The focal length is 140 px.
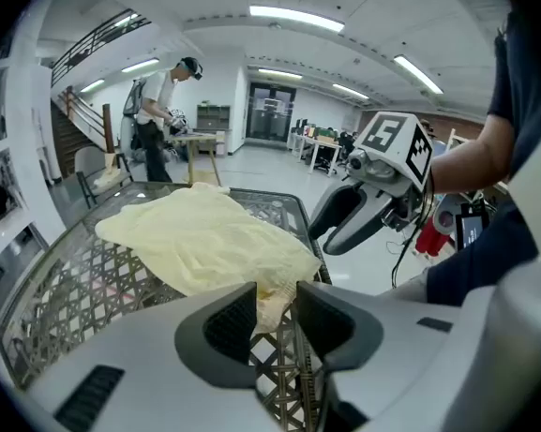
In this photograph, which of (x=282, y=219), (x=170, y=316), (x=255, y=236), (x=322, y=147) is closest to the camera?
(x=170, y=316)

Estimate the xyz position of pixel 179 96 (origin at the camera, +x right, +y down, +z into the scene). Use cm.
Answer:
(-233.1, -303.5, 258.2)

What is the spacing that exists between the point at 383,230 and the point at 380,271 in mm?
770

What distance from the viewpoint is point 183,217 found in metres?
0.245

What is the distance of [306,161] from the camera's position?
12.172 feet

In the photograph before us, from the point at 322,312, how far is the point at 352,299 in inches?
0.82

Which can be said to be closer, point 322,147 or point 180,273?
point 180,273

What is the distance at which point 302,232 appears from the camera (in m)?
0.320

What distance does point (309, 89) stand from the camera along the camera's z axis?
12.769ft

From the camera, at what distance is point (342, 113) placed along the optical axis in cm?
433.3

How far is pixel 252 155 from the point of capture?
3.820 m

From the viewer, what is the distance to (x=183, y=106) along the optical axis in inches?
107.96

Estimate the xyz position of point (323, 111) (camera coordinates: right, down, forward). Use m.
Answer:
(1.961, -3.909, 4.393)

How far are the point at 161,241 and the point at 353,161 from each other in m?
0.310

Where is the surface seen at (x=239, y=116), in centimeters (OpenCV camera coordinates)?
(-92.1, -294.3, 362.1)

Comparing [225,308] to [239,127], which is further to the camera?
[239,127]

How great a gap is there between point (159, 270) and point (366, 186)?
294 mm

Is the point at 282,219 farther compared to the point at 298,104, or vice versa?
the point at 298,104

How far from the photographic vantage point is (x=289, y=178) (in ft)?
8.726

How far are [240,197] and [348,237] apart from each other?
31.0 centimetres

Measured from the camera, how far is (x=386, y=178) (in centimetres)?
13.4

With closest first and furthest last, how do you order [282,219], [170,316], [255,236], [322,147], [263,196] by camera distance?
[170,316]
[255,236]
[282,219]
[263,196]
[322,147]

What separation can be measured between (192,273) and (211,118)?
13.462 ft
